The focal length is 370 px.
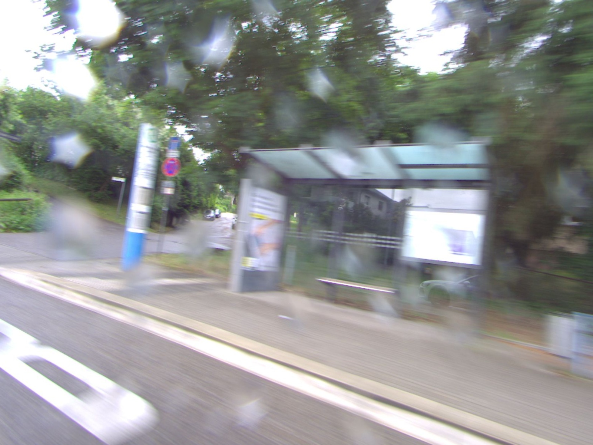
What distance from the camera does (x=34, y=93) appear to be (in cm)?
2240

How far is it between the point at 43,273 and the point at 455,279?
11.9 metres

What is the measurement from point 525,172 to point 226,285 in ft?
24.8

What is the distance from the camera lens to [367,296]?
9222mm

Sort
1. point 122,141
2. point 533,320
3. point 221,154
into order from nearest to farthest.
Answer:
1. point 533,320
2. point 221,154
3. point 122,141

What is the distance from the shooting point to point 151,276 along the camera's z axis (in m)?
8.50

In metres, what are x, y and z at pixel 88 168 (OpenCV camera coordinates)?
(-12.99, -3.24, 24.01)

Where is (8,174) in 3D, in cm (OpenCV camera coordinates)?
(-1255, -199, 1696)

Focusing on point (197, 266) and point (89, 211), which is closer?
point (197, 266)

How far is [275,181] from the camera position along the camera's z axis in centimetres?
846

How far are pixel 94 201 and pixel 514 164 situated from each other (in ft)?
82.6

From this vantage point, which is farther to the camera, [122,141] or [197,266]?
[122,141]

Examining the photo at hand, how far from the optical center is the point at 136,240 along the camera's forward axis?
8808 mm

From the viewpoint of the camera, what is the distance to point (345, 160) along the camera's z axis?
272 inches

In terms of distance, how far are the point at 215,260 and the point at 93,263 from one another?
12.0ft

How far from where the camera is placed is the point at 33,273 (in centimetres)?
692

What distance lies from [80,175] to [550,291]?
26760 mm

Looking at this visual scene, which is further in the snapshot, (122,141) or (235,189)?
(122,141)

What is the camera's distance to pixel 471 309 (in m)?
8.62

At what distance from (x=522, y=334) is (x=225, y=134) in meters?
7.85

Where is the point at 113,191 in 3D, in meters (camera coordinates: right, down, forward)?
(-14.17, -2.32, 29.68)

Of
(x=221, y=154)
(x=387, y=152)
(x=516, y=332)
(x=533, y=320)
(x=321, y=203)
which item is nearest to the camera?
(x=387, y=152)

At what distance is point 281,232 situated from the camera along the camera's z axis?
8.76 meters
